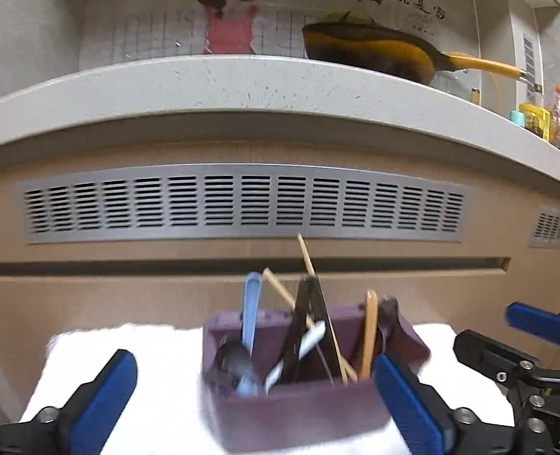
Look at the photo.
Q: At what distance from the camera does the yellow-handled pan at x=388, y=54 appear?
(A) 1.20 meters
(B) 0.45 meters
(C) 0.28 meters
(D) 0.74 meters
A: B
Q: Find the distance between the blue-handled spoon at x=249, y=310 and the camera.
(A) 0.24 meters
(B) 0.43 meters
A: A
Q: How much greater is the camera distance to the grey vent grille at x=244, y=203 than to the pale countertop at x=206, y=85?
(A) 0.04 meters
(B) 0.07 meters
A: B
Q: For the orange-handled utensil at x=369, y=330 and the purple utensil holder at x=298, y=411, whose distance to the camera is larger?
(A) the purple utensil holder
(B) the orange-handled utensil
A: B
Q: Who's closer to the camera, pixel x=433, y=280 or pixel x=352, y=139?
(A) pixel x=352, y=139
(B) pixel x=433, y=280
A: A
Q: I'd like to know the distance between the orange-handled utensil at x=369, y=330 and the blue-handled spoon at x=249, y=310.
(A) 0.80 meters
(B) 0.42 meters
(C) 0.12 meters
(D) 0.22 meters
A: C
Q: How much distance separates the camera from pixel x=220, y=64?
(A) 0.24 meters
(B) 0.36 meters
A: A
